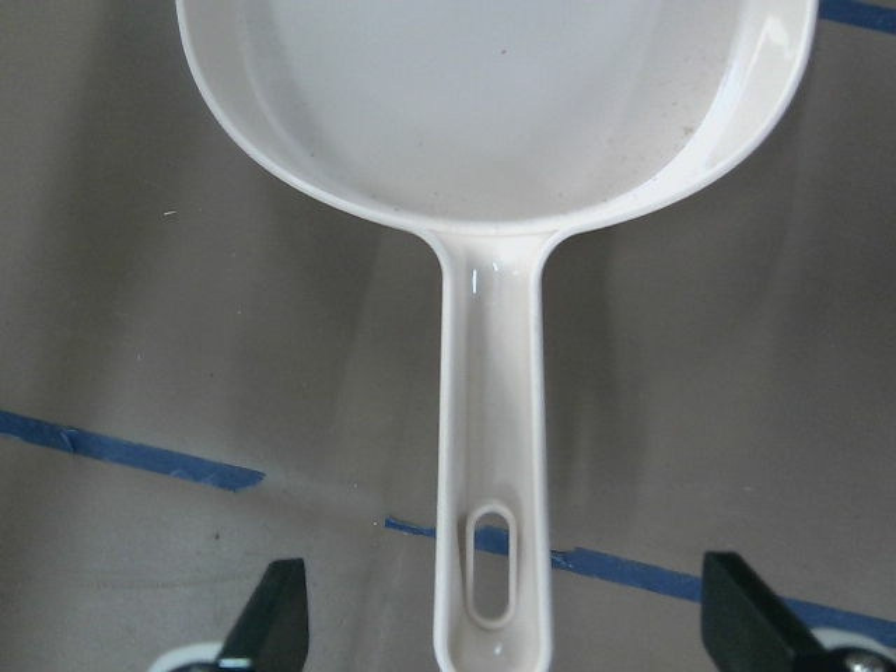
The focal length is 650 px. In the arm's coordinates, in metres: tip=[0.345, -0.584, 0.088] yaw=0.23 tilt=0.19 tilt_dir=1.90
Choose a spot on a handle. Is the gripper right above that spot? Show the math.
Handle: pixel (493, 363)
Spot straight below the gripper: (497, 562)
Offset right in the image ≈ 0.001 m
Offset up in the image ≈ 0.052 m
Image right, in the arm's axes = (cos(yaw), sin(yaw)) = (cos(0.23), sin(0.23)) = (0.974, 0.228)
Image up, in the arm's axes = (-sin(yaw), cos(yaw)) = (-0.228, 0.974)
Move = offset right × image right + offset up × image up = 0.001 × (0.974, 0.228) + 0.052 × (-0.228, 0.974) = (-0.011, 0.051) m
New position = tip + move = (0.345, -0.584) + (-0.011, 0.051) = (0.334, -0.533) m
Length of the move = √((-0.011)² + 0.051²) = 0.052 m
Lined up (within 0.02 m)? 0.052 ≥ 0.02, so no
